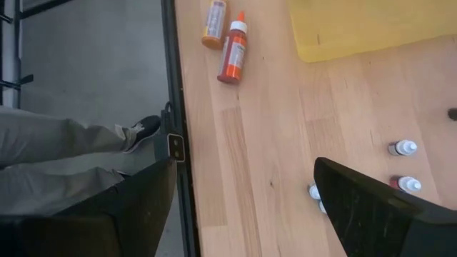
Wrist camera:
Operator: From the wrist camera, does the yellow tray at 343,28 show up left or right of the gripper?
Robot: right
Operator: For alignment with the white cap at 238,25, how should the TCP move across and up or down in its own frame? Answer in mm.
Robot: right 6 and up 78
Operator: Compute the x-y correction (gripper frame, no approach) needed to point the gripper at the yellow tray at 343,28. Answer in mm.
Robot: right 164 and up 74
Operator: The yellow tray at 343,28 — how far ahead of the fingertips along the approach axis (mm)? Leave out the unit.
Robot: 281
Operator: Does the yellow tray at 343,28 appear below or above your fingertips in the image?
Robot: Above.
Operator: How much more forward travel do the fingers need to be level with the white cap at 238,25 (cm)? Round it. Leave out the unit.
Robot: 30
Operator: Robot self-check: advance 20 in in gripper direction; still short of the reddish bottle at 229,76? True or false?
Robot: False.
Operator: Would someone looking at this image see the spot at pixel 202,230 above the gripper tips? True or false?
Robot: False.
